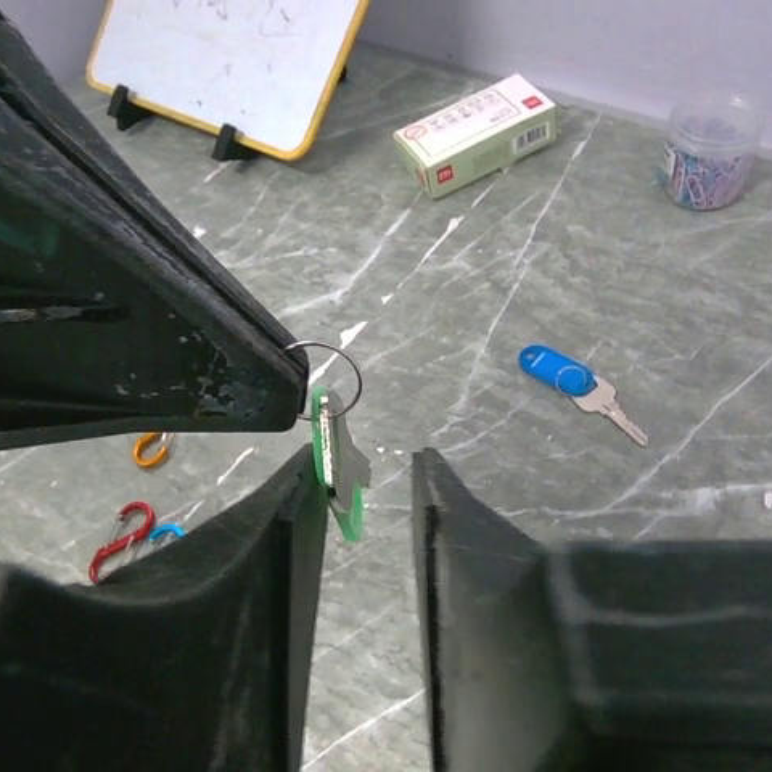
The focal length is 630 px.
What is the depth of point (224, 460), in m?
0.388
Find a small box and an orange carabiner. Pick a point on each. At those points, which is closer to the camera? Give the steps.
Small box: at (504, 121), depth ~ 46.8 cm
Orange carabiner: at (161, 454), depth ~ 39.3 cm
Comparison: 39.3 < 46.8
Closer to the camera: orange carabiner
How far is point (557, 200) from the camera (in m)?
0.467
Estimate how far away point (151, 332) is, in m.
0.104
